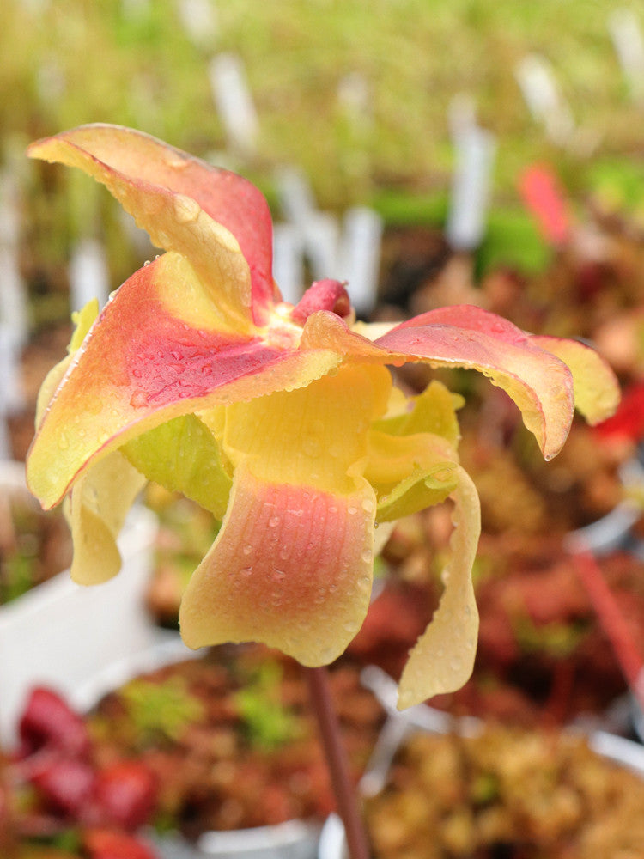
Do you know how wide the pink petal near 284,571 is? Use centimeters. No need to be exact.
Answer:
Approximately 2 centimetres
